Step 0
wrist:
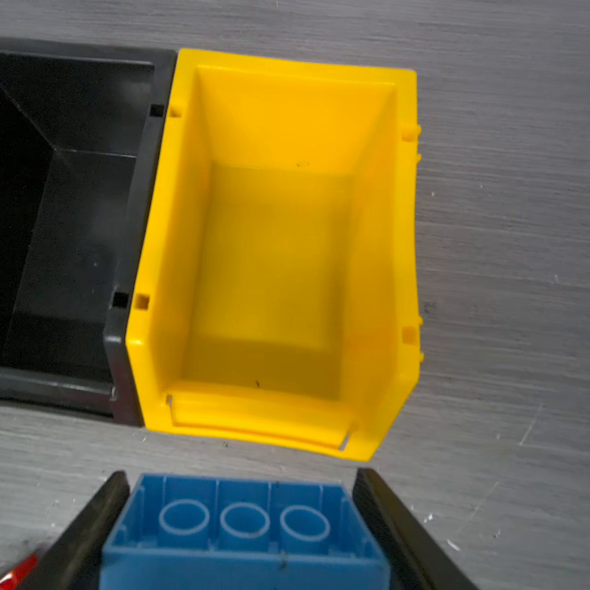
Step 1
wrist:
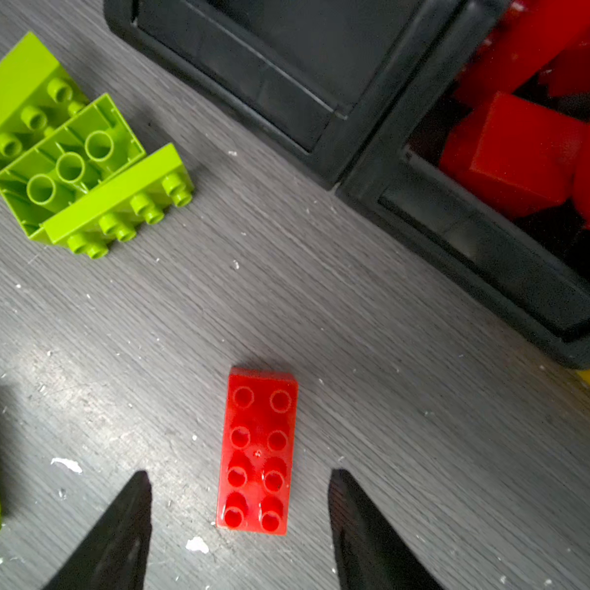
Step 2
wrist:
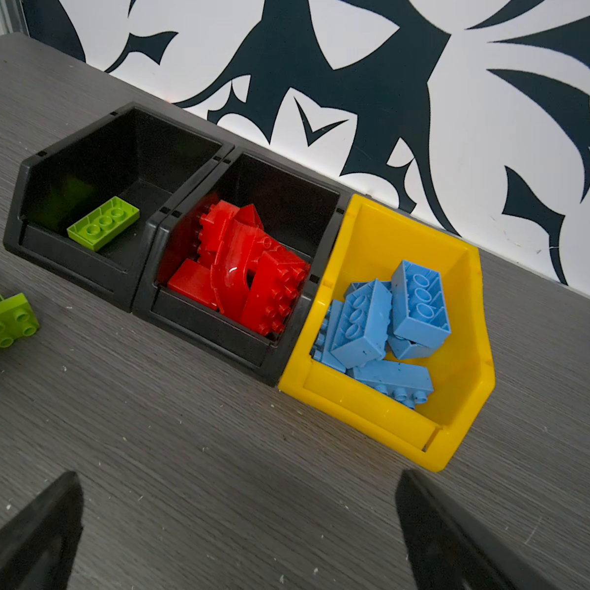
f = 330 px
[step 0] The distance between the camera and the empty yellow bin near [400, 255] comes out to 14.5 centimeters.
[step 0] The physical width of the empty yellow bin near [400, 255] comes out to 11.9 centimeters.
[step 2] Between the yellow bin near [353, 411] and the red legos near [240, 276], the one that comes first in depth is the yellow bin.
